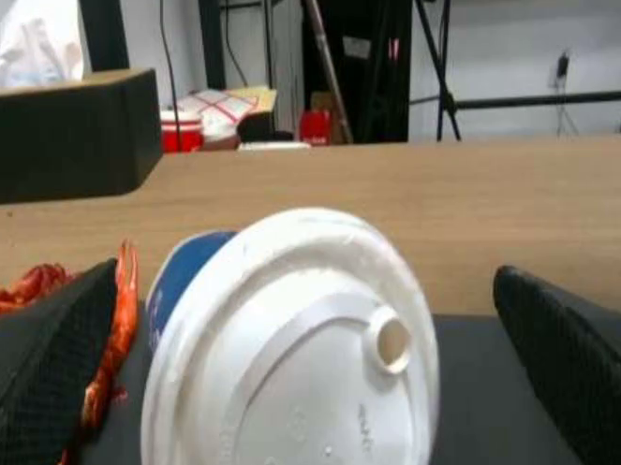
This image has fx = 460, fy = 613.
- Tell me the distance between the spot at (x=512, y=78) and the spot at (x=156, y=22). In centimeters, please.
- Approximately 201.6 centimeters.
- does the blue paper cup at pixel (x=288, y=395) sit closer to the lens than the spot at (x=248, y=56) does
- Yes
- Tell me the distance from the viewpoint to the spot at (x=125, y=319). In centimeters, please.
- Close to 23.6 centimeters.
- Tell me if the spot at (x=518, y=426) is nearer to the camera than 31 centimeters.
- Yes
